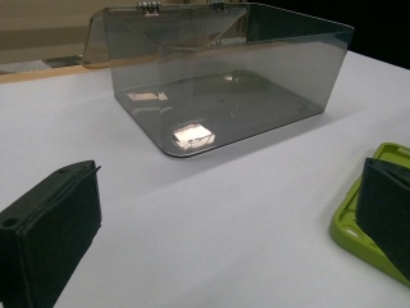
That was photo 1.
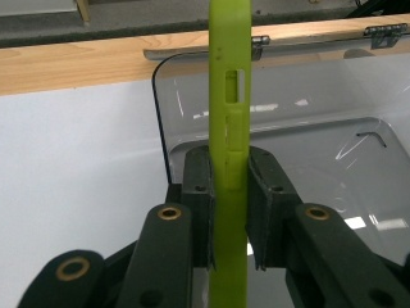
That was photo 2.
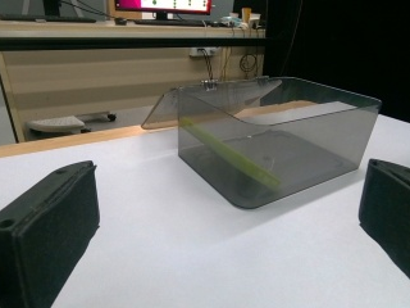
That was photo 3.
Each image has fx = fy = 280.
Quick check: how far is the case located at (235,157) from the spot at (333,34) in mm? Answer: The straight-line distance between the case located at (235,157) and the spot at (333,34) is 1406mm.
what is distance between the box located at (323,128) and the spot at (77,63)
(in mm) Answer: The box located at (323,128) and the spot at (77,63) are 1288mm apart.
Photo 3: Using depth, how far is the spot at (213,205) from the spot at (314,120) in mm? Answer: A string stretched from the spot at (213,205) to the spot at (314,120) would measure 141mm.
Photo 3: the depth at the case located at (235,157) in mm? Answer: The depth of the case located at (235,157) is 285mm.
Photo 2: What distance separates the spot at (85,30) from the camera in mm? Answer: The spot at (85,30) is at a depth of 1285mm.
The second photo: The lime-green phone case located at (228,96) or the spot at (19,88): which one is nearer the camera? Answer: Of the spot at (19,88) and the lime-green phone case located at (228,96), the one nearer the lens is the lime-green phone case located at (228,96).
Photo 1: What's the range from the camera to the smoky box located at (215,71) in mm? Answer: In camera coordinates, the smoky box located at (215,71) has a depth of 217mm.
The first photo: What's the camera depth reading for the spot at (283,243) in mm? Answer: Seen from the camera, the spot at (283,243) lies at a depth of 187mm.
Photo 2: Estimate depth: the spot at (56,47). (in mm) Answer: The distance between the lens and the spot at (56,47) is 333mm.
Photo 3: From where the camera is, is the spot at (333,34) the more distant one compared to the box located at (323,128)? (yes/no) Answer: yes
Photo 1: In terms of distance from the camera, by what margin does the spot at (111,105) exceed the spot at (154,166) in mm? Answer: The spot at (111,105) is farther from the camera than the spot at (154,166) by 83mm.
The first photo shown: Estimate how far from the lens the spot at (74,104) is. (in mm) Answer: Relative to the camera, the spot at (74,104) sits at a depth of 320mm.
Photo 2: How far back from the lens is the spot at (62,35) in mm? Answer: In camera coordinates, the spot at (62,35) has a depth of 1257mm.
